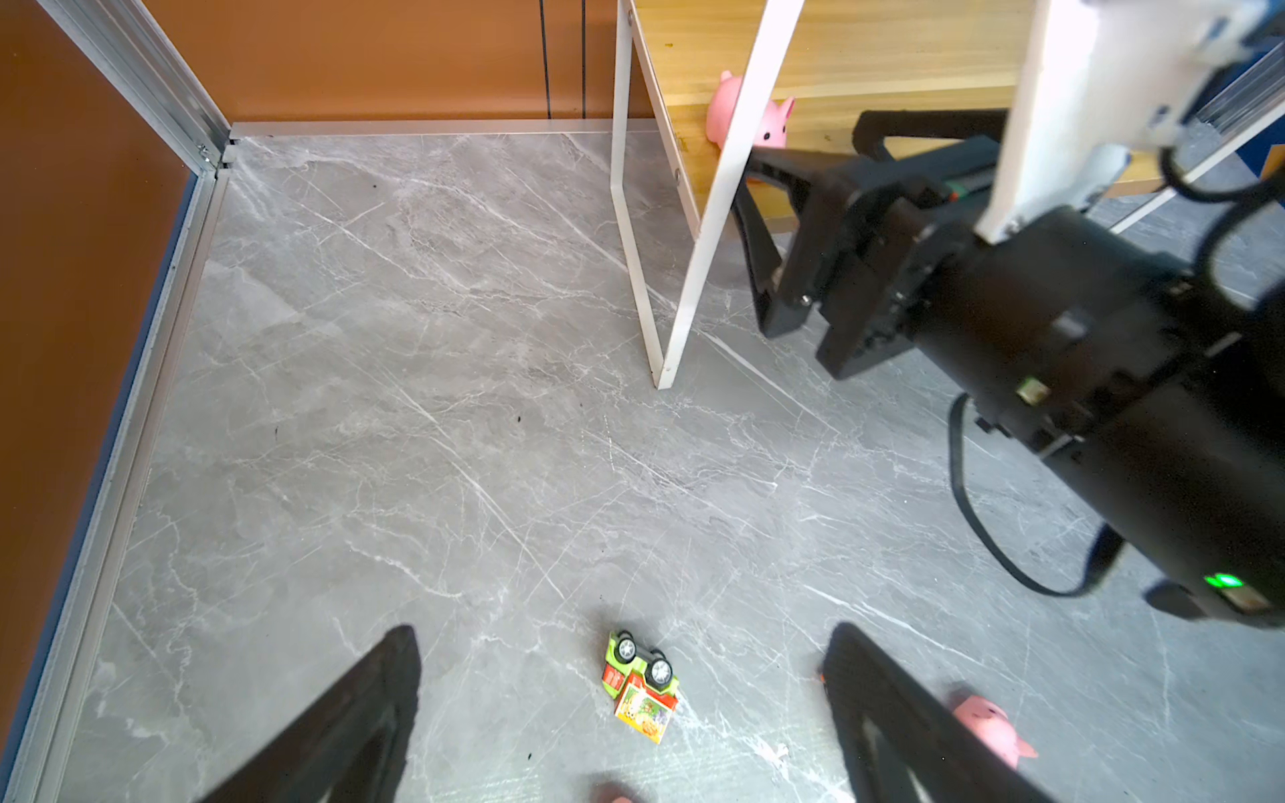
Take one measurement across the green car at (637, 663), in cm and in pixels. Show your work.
Physical size: about 3.6 cm
Endpoints: (606, 665), (668, 662)
Size in pixels = sqrt((668 - 606)^2 + (665 - 662)^2) = 62 px
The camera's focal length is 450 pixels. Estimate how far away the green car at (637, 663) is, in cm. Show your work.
Distance = focal length * physical size / size in pixels = 450 * 3.6 / 62 = 26.1 cm
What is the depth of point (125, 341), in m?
0.344
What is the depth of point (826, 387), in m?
0.371
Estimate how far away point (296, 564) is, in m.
0.291
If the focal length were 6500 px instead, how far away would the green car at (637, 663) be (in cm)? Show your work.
Distance = focal length * physical size / size in pixels = 6500 * 3.6 / 62 = 377.4 cm
